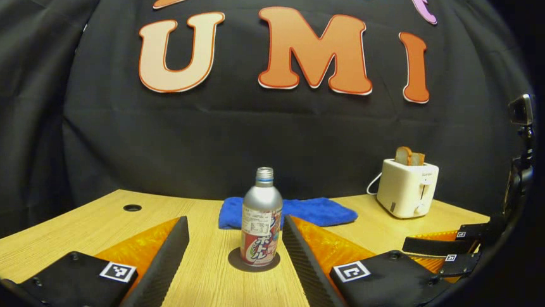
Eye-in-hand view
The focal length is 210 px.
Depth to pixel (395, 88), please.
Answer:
546 millimeters
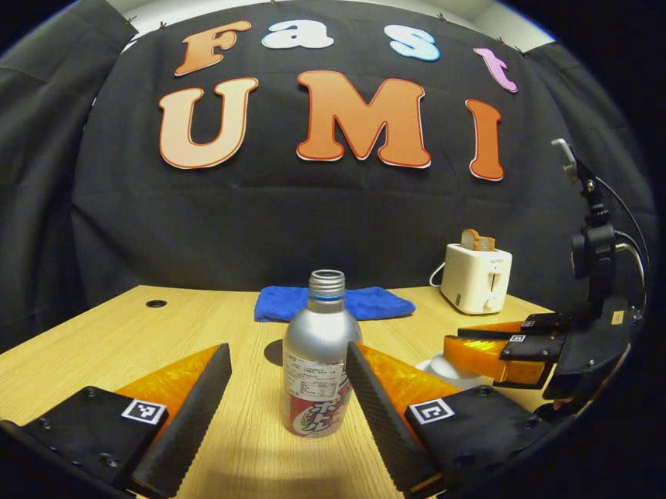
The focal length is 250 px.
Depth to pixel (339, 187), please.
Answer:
546 millimeters
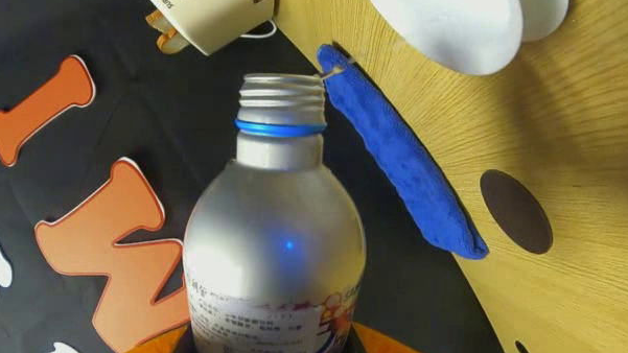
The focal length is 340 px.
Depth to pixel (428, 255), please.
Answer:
500 millimeters
